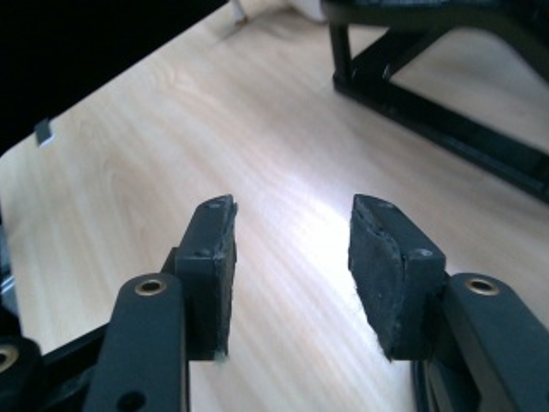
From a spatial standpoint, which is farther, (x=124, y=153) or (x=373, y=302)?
(x=124, y=153)

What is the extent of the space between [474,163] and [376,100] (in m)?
0.095

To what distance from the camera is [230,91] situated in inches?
15.71

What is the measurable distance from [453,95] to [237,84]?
0.213 m

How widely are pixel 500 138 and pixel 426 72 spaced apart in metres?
0.102

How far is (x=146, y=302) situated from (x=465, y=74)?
0.341m

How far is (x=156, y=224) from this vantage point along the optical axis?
32.3 centimetres

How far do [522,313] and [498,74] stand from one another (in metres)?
0.312

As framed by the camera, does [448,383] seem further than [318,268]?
No

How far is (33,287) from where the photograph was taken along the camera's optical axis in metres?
0.323

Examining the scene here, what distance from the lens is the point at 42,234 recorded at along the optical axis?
359mm

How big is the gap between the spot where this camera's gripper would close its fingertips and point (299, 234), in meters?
0.167

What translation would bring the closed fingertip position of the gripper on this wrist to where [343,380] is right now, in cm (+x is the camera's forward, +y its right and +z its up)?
(10.4, 3.5, -9.3)

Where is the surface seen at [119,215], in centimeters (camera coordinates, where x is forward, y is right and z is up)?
(34.3, -14.5, -0.9)

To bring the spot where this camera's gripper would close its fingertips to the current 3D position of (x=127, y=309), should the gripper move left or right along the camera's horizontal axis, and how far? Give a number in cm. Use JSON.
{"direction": "left", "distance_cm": 3.1}

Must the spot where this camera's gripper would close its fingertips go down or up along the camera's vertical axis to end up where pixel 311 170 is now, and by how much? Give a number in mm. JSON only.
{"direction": "up", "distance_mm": 37}

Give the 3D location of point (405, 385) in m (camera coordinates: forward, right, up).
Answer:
(0.207, 0.072, -0.099)

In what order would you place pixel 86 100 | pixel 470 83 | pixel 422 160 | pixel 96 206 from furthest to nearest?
1. pixel 86 100
2. pixel 96 206
3. pixel 470 83
4. pixel 422 160

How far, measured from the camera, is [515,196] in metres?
0.250

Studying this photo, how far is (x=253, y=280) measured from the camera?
26.8 centimetres

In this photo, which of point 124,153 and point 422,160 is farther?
point 124,153

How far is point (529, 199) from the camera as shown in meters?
0.247

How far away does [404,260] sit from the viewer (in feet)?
0.247

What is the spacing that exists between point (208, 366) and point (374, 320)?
0.607ft

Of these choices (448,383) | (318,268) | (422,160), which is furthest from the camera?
(422,160)

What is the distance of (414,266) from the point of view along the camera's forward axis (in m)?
0.074

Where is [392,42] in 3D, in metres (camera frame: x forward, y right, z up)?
(0.354, 0.110, 0.154)
